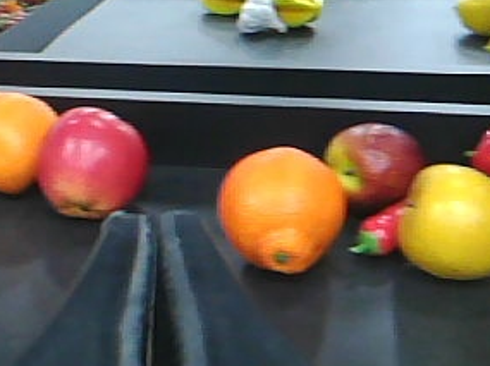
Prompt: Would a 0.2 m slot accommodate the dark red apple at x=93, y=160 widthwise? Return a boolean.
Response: True

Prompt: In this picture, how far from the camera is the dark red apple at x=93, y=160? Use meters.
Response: 0.705 m

